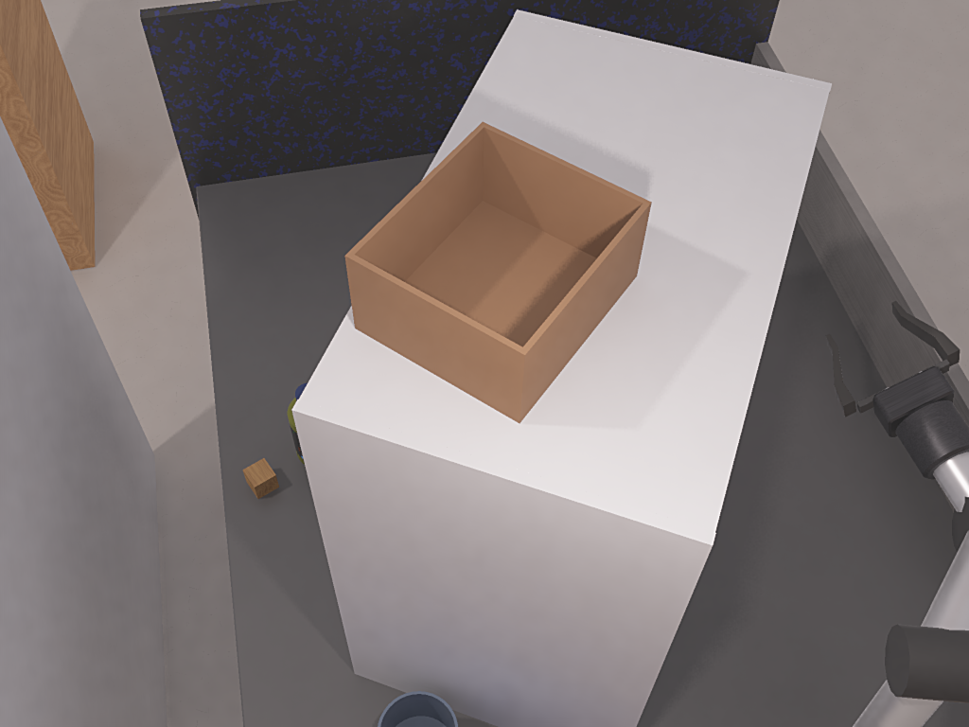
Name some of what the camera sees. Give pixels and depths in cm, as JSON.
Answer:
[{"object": "cube", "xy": [260, 478], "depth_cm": 134.3}]

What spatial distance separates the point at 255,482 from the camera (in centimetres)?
133.9

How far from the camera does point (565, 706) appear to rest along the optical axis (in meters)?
1.069

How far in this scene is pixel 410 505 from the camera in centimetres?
83.6

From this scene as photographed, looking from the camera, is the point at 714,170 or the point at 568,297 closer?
the point at 568,297

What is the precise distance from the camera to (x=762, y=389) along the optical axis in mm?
1472

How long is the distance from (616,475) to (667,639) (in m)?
0.189

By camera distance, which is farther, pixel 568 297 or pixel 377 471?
pixel 377 471

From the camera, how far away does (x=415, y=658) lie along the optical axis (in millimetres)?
1113

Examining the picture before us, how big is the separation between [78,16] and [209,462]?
165.0 cm

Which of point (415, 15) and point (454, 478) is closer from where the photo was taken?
point (454, 478)

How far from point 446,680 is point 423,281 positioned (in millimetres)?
491

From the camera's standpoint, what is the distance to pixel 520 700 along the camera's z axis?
43.32 inches

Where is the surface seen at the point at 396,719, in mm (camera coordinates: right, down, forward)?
(-98, 393, 1175)

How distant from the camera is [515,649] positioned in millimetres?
997

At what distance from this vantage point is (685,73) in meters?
1.013

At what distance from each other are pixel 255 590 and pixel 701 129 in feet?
2.465

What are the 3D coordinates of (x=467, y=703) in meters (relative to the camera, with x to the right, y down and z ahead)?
(-0.018, 0.374, 1.170)
